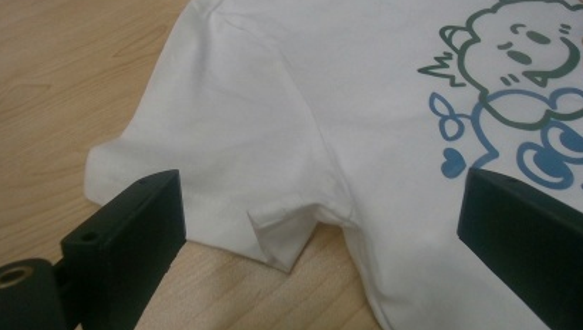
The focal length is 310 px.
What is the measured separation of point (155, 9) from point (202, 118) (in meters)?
0.09

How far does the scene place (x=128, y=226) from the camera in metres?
0.06

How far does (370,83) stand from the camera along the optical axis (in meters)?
0.17

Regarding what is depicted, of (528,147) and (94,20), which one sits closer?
(528,147)

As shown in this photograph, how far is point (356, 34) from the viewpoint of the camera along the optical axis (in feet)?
0.61

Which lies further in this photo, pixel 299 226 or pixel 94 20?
pixel 94 20

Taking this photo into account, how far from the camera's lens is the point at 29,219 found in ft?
0.45

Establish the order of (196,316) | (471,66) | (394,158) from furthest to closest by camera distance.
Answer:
1. (471,66)
2. (394,158)
3. (196,316)

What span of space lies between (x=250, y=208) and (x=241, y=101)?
2.37 inches

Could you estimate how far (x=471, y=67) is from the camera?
6.96 inches

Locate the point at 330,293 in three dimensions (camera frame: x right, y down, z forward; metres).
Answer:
(0.016, 0.053, 0.126)

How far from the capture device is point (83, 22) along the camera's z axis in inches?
7.56

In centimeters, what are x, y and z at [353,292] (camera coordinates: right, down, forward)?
(2.5, 5.2, 12.7)

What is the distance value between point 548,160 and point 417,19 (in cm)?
10.9

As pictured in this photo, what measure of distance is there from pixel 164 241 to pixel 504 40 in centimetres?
21.5

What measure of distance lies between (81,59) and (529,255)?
0.23 meters

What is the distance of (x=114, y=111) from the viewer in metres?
0.16

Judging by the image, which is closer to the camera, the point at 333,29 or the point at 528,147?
the point at 528,147

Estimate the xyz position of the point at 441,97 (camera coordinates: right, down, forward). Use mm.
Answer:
(81, -37, 168)

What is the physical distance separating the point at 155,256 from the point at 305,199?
0.08 m

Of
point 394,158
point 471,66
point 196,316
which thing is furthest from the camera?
point 471,66

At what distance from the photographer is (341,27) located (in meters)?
0.19

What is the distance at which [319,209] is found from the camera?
140 mm
